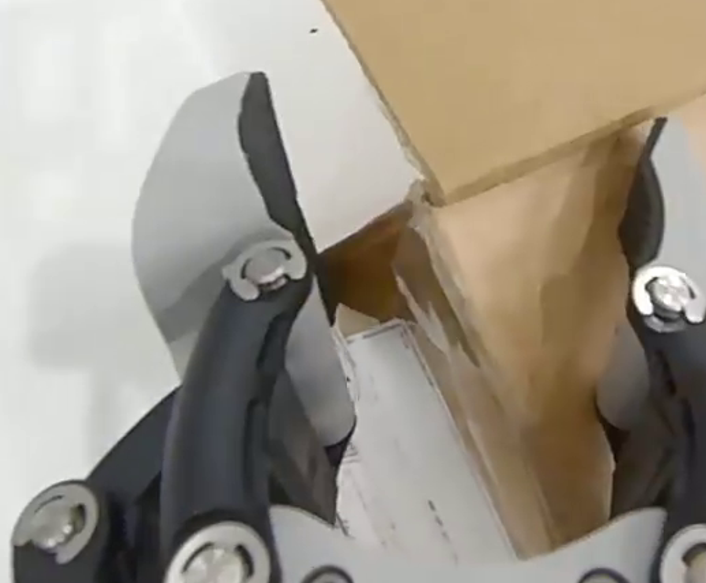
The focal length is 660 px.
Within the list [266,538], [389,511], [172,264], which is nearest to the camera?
[266,538]

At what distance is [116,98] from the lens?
0.240 m

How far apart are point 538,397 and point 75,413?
158mm

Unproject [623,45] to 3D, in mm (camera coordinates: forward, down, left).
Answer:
(126, -51, -57)

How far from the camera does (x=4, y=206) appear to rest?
224 millimetres

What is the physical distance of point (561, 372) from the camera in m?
0.122

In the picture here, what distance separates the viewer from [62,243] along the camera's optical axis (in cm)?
22.9

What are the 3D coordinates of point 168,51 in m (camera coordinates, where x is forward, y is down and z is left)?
(0.248, -0.090, 0.071)

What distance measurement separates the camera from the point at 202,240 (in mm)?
100

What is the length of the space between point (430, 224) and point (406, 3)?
0.042 meters

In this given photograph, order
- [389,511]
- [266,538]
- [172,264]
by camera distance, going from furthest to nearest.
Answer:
[389,511] > [172,264] > [266,538]

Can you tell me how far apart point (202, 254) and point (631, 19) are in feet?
0.334

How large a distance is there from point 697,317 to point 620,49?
0.070 m

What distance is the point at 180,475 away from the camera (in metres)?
0.074

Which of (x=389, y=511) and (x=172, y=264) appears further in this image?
(x=389, y=511)

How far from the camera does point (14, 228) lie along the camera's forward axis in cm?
22.5

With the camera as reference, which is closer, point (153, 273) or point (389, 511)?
point (153, 273)

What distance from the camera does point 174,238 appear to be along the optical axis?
0.101 m

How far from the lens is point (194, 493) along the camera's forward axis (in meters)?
0.073

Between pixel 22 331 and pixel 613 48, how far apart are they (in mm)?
193

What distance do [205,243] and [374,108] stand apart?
19.1 centimetres

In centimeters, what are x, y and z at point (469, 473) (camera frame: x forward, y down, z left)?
(26.3, 6.8, -4.4)
